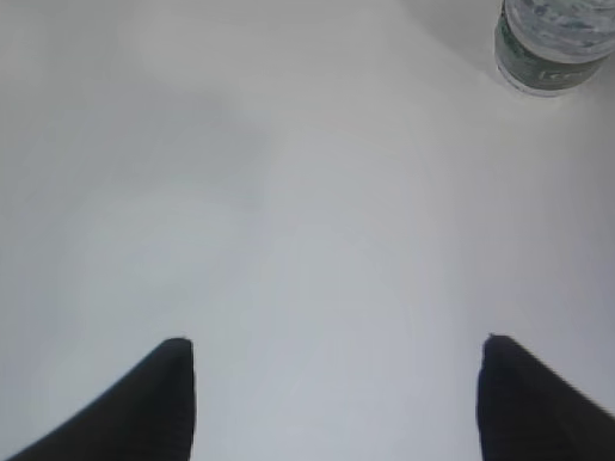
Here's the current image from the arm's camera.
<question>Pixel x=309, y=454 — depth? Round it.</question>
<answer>The z-distance from the camera to pixel x=309, y=454 is 38 centimetres.</answer>
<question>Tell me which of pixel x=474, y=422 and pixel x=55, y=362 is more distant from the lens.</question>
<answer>Comparing pixel x=474, y=422 with pixel x=55, y=362, the object at greater depth is pixel x=55, y=362.</answer>
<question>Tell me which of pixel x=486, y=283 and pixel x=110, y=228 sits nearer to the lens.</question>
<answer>In the depth comparison of pixel x=486, y=283 and pixel x=110, y=228, the closer one is pixel x=486, y=283.</answer>
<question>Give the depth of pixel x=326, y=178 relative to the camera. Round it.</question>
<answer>The picture puts pixel x=326, y=178 at a depth of 38 centimetres.</answer>
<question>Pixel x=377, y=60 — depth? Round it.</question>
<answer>The camera's distance to pixel x=377, y=60 comes out to 37 centimetres.</answer>
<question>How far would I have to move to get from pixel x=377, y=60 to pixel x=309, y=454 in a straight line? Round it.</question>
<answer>The Euclidean distance from pixel x=377, y=60 to pixel x=309, y=454 measures 26 centimetres.</answer>
